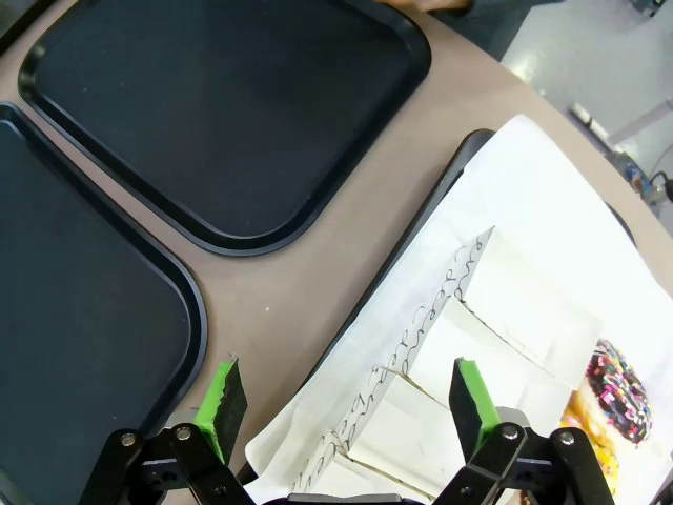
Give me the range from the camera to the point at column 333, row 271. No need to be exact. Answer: 10 in
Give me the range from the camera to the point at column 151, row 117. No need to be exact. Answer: 11 in
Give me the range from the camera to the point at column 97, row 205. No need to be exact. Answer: 10 in
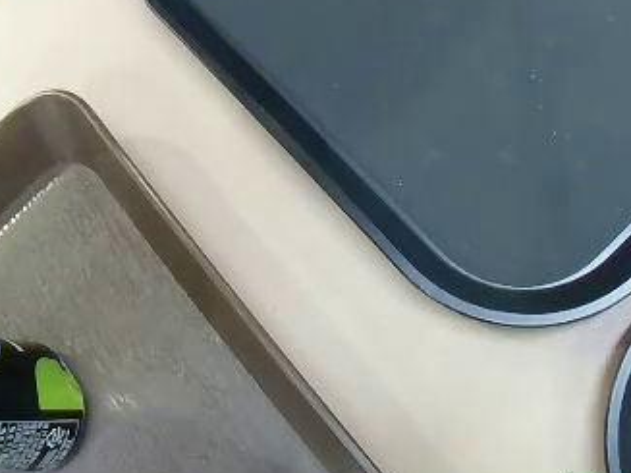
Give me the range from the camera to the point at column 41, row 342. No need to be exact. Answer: 10 in
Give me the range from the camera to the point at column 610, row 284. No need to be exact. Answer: 9 in
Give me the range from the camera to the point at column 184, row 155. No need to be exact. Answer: 11 in
